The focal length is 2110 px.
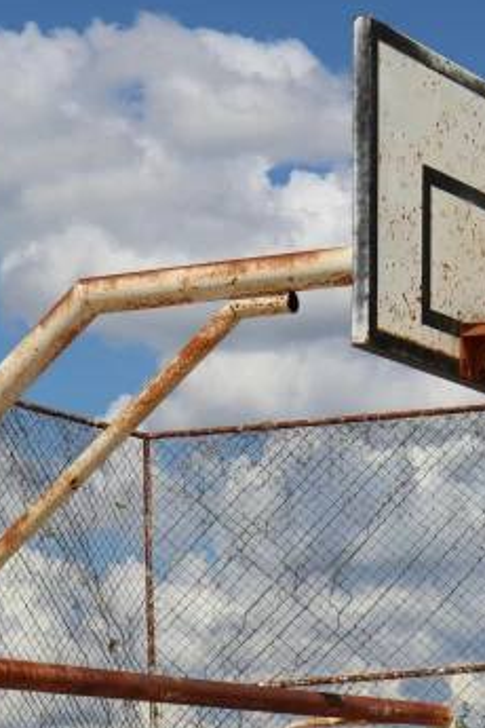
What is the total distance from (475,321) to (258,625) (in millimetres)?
6318

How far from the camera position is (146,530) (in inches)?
544

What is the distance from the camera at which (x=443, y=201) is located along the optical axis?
6.75 meters

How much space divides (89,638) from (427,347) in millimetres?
6872

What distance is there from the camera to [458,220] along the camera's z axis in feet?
22.4

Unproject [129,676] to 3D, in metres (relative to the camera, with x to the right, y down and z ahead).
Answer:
(-0.33, 0.90, 6.12)

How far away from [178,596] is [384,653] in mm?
1564

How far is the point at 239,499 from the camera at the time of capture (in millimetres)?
13119

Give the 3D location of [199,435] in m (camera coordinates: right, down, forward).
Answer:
(-0.28, 0.47, 13.90)

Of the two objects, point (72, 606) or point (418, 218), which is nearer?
point (418, 218)

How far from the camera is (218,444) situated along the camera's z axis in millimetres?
13592

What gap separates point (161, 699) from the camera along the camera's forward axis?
631cm

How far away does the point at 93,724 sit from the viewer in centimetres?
1261

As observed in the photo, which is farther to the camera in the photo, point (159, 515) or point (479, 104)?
point (159, 515)

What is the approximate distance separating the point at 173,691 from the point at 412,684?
21.4 feet

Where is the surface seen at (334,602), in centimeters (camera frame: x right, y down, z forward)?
(55, 142, 1259)

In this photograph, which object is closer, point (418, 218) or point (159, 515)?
point (418, 218)

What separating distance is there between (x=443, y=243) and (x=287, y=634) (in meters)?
6.47

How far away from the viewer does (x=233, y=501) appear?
43.2 ft

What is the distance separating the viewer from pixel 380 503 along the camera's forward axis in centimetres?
1247

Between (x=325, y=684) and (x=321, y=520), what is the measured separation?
1.07m
